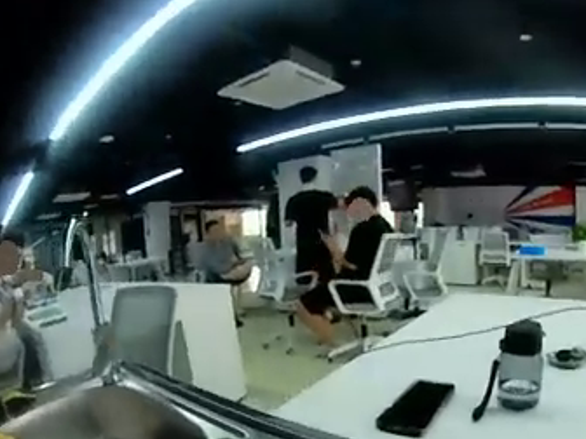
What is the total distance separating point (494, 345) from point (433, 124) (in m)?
4.513

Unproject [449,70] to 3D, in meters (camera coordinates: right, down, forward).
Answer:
(1.469, -1.634, 3.400)

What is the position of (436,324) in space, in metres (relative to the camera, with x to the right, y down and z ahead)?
(0.392, 0.286, 0.925)

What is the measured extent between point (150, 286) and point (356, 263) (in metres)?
1.701

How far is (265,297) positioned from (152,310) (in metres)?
2.277

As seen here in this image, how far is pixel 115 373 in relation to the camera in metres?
0.652

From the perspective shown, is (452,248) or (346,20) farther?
(452,248)

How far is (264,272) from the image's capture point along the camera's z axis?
346.9 centimetres

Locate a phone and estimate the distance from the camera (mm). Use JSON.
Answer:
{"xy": [415, 406], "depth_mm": 478}

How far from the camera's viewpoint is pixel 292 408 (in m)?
0.541

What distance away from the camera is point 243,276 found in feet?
14.906

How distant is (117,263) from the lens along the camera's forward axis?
615.4 centimetres

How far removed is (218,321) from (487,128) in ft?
13.985

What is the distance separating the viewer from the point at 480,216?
4985mm

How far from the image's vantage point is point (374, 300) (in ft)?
8.094

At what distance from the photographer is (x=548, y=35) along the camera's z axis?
239.4 cm

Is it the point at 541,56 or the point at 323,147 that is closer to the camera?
the point at 541,56

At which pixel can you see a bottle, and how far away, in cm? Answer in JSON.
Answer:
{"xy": [520, 364], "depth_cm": 42.3}

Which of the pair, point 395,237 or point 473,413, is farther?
point 395,237
